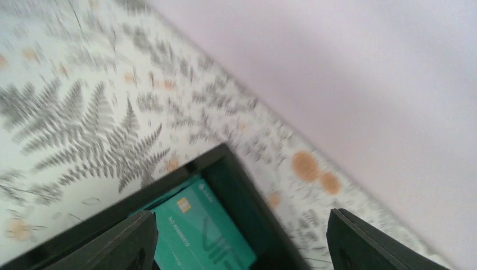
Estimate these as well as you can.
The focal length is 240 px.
From the end effector fingertips to the teal credit card @ (202, 236) it is 12 cm.
Counting only the direction the gripper points, the black bin @ (248, 197) is ahead of the jaw tips by 7 cm.
